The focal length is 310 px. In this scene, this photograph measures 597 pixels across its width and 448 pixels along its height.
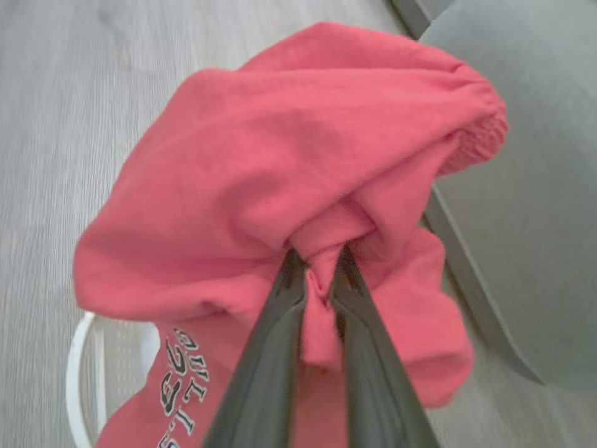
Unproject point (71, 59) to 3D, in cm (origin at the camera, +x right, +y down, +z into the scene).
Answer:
(-43.9, -31.9, 60.1)

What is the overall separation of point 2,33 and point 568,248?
39.68 inches

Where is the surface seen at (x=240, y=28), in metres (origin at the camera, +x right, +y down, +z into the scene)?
(-0.146, -0.496, 0.763)

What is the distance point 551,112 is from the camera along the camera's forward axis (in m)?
0.310

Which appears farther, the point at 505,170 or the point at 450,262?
the point at 450,262

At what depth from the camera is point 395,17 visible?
0.893 meters

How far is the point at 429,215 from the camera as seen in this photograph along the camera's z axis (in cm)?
49.6

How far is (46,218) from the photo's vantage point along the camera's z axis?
459mm

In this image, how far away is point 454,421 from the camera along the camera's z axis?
1.437ft

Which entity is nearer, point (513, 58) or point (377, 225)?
point (377, 225)

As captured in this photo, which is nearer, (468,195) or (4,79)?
(468,195)

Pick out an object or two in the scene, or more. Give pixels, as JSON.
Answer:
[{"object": "bright red soft fabric garment", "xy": [305, 143]}]

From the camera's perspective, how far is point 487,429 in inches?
17.40

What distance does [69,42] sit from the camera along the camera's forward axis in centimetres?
62.0

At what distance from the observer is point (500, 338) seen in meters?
0.402

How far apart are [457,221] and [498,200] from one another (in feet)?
0.245

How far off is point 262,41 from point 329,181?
2.651 feet

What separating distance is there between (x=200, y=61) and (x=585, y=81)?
2.261 feet
